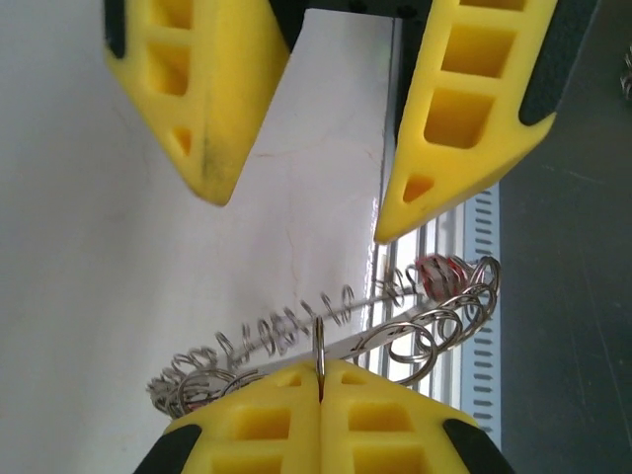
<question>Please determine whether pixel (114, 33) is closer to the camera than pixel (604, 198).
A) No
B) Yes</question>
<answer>B</answer>
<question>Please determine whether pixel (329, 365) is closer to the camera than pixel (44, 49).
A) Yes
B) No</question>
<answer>A</answer>
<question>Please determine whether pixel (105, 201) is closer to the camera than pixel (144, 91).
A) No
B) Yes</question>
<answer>A</answer>
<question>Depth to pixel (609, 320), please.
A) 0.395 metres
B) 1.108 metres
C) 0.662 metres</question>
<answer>A</answer>
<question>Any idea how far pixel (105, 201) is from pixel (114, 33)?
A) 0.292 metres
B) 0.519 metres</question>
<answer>A</answer>
